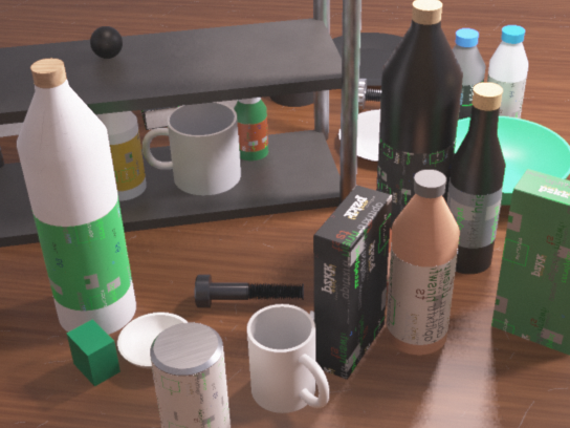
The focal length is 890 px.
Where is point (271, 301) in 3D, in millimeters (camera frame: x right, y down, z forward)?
(-15, 101, 1023)

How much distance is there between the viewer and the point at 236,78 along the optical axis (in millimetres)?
1060

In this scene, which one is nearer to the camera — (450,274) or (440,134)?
(450,274)

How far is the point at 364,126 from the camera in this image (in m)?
1.309

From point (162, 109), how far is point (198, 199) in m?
0.223

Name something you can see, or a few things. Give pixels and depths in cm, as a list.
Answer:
- box (550,259): 89.1 cm
- bottle (422,269): 87.8 cm
- ball (106,42): 108.2 cm
- block (93,352): 90.1 cm

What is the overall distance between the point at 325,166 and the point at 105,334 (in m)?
0.427

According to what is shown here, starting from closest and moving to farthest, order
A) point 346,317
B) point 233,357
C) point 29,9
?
point 346,317 < point 233,357 < point 29,9

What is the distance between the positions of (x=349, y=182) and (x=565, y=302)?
0.331 metres

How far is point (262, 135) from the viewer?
3.989 ft

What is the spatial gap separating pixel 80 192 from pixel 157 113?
0.472 m

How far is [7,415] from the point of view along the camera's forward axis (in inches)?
35.28

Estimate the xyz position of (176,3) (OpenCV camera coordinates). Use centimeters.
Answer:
(-20.8, -40.3, 170.6)

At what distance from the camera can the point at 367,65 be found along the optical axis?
1.474 m

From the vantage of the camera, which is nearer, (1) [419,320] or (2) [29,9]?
(1) [419,320]

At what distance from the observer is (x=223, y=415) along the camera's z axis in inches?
32.88

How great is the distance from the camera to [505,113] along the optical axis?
125.6 centimetres

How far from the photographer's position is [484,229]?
1014mm
